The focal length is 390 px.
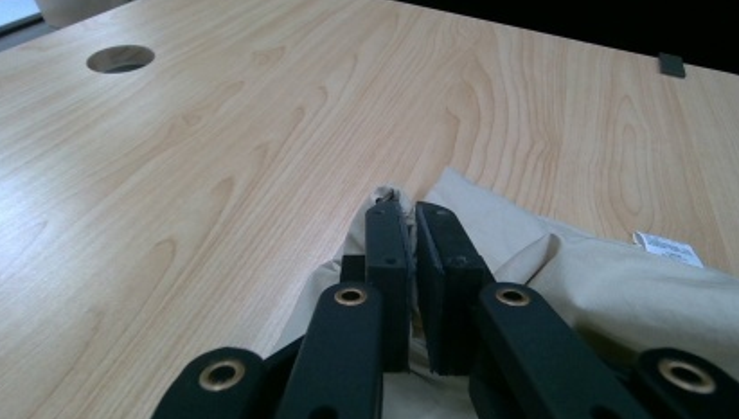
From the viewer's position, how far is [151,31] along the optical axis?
35.2cm

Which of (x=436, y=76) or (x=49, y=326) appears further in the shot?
(x=436, y=76)

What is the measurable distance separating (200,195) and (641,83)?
0.373 m

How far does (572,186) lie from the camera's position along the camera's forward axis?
241mm

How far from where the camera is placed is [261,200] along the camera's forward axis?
21.6 cm

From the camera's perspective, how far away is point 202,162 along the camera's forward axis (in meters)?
0.234

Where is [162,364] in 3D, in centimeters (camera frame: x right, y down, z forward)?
(-8.1, 6.0, 15.2)

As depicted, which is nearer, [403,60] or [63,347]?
[63,347]

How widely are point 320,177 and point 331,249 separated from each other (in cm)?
5.4

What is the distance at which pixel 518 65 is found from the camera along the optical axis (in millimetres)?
352

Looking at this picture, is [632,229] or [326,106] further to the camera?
[326,106]

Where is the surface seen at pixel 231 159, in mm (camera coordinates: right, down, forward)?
(-84, -31, 238)

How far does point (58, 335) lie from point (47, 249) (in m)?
0.050

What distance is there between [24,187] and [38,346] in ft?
0.339

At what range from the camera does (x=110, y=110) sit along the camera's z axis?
264 millimetres

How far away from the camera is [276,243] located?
0.196 meters

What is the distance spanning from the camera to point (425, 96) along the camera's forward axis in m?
0.304
